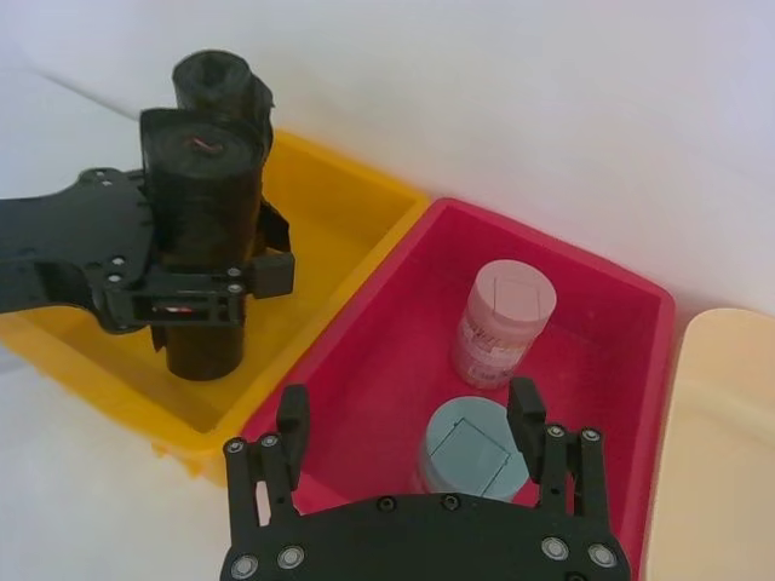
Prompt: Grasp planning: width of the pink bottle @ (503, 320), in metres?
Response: 0.047 m

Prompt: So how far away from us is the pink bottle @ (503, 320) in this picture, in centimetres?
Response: 27.6 cm

